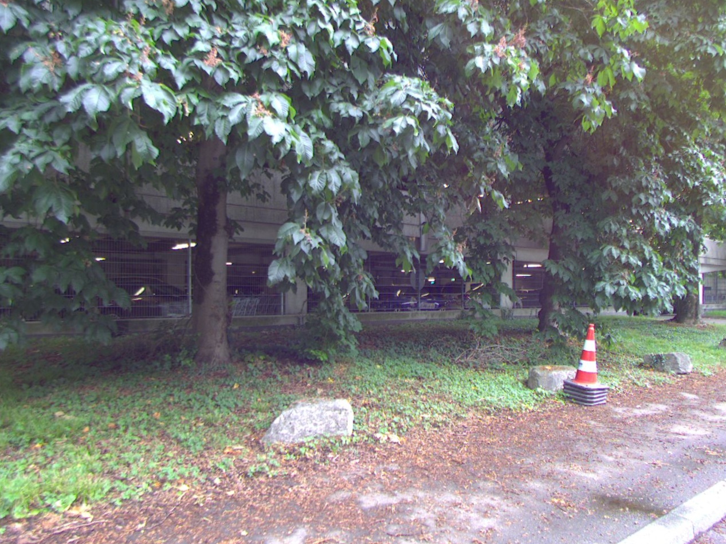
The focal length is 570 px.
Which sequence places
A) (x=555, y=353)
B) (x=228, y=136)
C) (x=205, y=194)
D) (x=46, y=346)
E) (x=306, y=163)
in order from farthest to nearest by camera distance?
1. (x=555, y=353)
2. (x=46, y=346)
3. (x=205, y=194)
4. (x=306, y=163)
5. (x=228, y=136)

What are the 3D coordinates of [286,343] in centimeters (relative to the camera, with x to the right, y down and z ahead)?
(-126, 113, 930)

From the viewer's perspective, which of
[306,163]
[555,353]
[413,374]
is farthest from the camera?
[555,353]

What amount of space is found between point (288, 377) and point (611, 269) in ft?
16.2

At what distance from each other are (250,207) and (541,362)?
6.74m

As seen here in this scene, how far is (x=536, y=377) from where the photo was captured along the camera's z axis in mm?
7387

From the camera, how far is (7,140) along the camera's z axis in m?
3.49

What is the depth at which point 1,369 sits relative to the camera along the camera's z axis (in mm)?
6277

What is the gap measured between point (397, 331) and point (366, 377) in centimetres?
509

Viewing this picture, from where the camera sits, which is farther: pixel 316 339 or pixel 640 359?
pixel 640 359

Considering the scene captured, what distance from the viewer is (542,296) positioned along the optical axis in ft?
40.3

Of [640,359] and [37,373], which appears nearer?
[37,373]

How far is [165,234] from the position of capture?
1131 cm

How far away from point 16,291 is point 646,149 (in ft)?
28.6

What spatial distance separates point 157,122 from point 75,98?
82cm

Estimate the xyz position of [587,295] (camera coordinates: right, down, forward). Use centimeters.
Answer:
(382, 39, 967)

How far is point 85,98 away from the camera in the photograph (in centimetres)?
277

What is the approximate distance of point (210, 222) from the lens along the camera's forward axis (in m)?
7.08

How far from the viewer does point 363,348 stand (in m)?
9.61

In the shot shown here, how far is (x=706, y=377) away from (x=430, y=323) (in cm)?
643

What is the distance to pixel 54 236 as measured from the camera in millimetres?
4809

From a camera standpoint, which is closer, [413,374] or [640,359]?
[413,374]

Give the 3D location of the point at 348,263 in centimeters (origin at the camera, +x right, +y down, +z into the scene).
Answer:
(-18, -10, 733)
